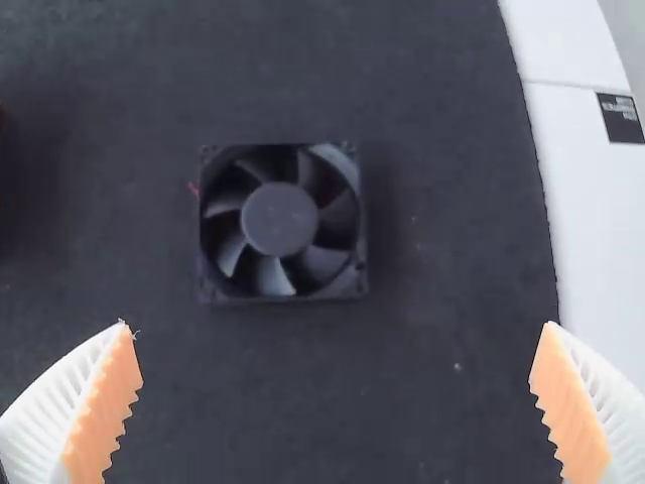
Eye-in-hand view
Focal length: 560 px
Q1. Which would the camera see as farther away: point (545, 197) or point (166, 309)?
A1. point (545, 197)

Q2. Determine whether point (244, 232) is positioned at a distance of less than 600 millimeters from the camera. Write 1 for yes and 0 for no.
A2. 1

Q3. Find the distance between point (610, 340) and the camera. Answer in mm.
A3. 355

